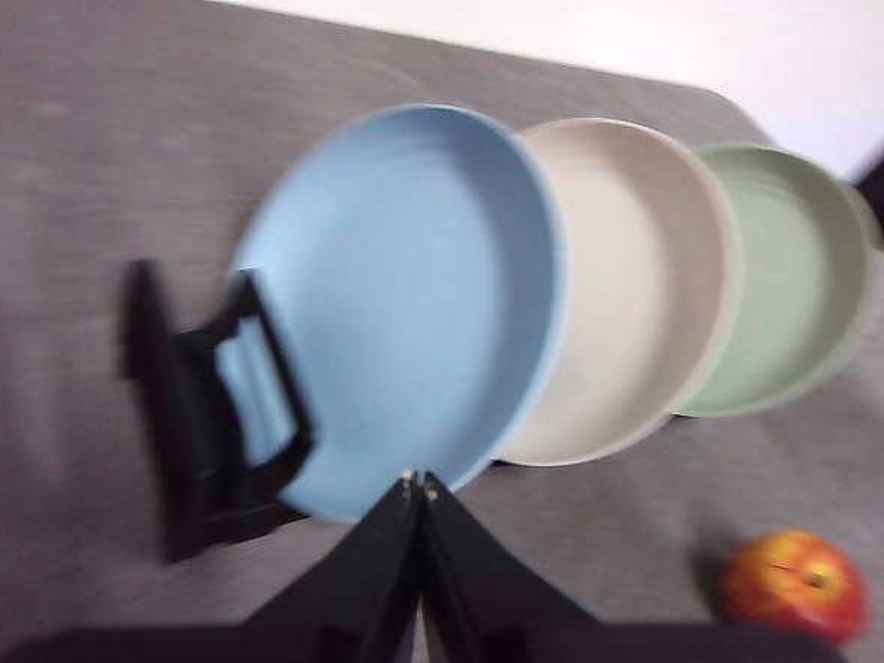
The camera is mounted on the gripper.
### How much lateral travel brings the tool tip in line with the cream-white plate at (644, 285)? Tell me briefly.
Close to 12.4 cm to the right.

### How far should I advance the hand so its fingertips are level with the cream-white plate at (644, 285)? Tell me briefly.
24.9 cm or so.

